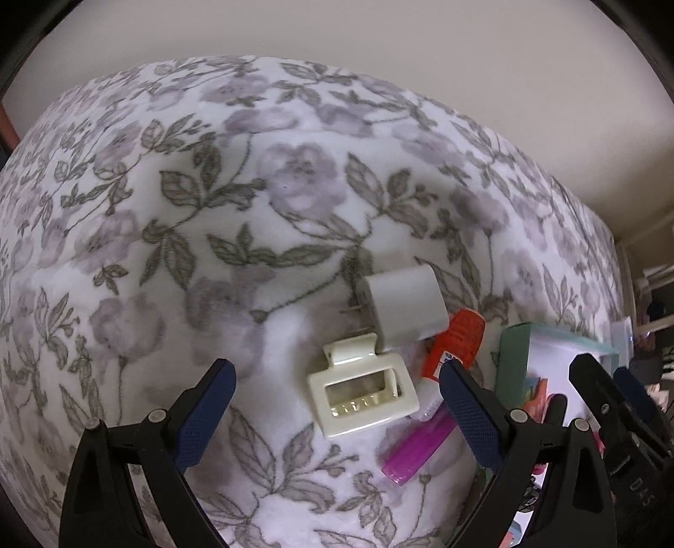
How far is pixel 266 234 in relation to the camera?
0.521 ft

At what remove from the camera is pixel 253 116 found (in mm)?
187

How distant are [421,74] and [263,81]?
18.6 cm

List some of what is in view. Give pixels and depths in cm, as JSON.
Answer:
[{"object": "hair clip", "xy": [362, 386], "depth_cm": 14.4}, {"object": "blanket", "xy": [211, 211], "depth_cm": 15.7}]

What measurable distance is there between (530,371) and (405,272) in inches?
5.76

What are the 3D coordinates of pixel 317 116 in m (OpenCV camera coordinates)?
(-0.016, -0.157, 0.197)

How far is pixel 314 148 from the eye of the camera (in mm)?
184

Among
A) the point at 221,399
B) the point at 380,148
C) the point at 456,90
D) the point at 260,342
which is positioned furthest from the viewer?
the point at 456,90

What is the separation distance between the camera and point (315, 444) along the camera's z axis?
130 millimetres

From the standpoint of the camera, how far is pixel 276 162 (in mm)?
175

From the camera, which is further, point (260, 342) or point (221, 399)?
point (260, 342)

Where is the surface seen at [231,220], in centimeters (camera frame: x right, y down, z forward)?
(-6.9, -4.6, 15.7)

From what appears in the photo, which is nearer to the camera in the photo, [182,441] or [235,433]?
[182,441]

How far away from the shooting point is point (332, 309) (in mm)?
153

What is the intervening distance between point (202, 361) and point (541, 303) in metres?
0.276

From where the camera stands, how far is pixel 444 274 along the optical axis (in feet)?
0.567

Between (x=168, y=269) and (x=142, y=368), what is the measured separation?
6.6 cm

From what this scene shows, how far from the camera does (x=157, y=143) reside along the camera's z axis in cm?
16.6
